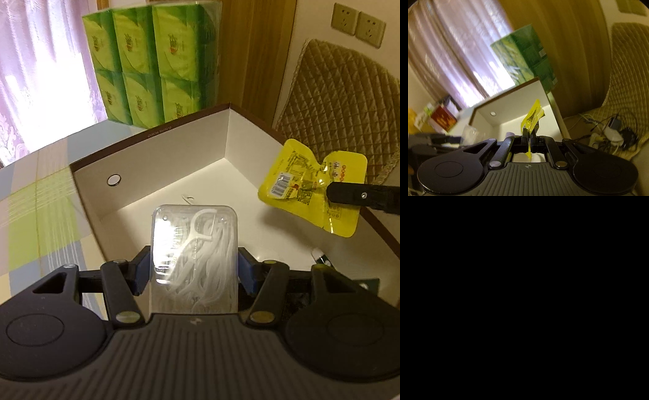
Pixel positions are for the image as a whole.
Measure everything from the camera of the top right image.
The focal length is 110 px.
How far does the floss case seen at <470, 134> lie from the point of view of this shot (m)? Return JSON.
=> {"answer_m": 0.193}
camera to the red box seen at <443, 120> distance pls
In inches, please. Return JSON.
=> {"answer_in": 21.4}
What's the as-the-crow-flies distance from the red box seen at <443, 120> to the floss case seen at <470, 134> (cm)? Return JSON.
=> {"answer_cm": 53.7}
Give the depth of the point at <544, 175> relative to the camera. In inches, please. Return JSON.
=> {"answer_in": 1.9}
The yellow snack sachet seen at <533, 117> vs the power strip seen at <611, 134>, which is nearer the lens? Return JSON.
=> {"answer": "yellow snack sachet"}
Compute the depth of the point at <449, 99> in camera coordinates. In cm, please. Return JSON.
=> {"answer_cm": 141.7}
